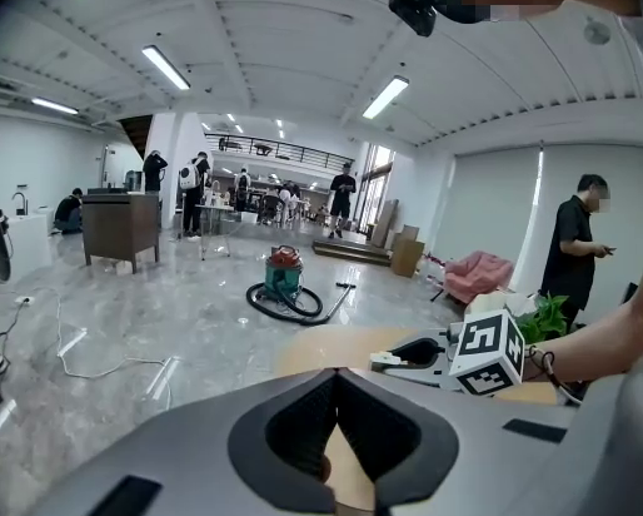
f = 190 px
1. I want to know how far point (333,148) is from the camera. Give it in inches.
249.2 in
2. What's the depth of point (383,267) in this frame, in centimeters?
378.9 cm
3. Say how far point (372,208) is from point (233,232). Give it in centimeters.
422.2 cm
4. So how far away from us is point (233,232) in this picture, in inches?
155.3 in
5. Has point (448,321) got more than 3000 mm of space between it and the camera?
no
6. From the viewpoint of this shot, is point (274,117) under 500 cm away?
yes
